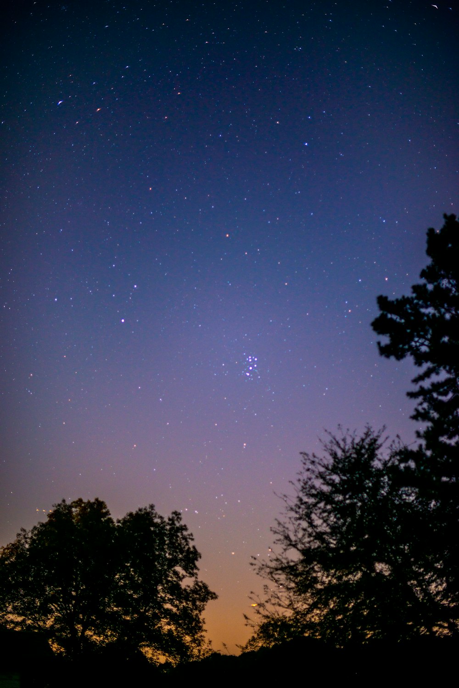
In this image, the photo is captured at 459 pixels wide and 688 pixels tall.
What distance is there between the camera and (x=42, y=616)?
21.4m

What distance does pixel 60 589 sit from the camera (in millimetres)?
21703

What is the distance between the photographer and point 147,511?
24.9 metres

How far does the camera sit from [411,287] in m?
12.7

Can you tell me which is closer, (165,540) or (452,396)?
(452,396)

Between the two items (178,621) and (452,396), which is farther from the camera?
(178,621)

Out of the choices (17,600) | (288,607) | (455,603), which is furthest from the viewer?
(17,600)

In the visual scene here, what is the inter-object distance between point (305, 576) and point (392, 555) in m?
2.46

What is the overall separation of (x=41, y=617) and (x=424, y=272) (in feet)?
87.3

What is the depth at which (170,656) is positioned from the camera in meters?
21.9

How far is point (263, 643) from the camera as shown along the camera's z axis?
1182 centimetres

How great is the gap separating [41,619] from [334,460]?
20.7m

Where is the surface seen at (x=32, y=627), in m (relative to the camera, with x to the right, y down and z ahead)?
(-11.10, 16.00, 21.02)

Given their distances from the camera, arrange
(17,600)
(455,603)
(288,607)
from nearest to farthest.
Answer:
(455,603), (288,607), (17,600)

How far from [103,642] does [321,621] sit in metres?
18.0

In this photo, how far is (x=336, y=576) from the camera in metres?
9.98

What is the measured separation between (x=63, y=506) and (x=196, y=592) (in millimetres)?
10366

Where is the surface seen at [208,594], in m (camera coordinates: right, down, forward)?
(-1.37, 16.03, 23.88)

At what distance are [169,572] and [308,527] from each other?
16489mm

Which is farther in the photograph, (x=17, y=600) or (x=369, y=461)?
(x=17, y=600)

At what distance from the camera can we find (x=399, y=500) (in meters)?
10.4

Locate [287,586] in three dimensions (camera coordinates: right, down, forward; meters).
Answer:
(1.68, 7.05, 10.84)

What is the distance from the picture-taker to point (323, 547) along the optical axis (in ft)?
35.0
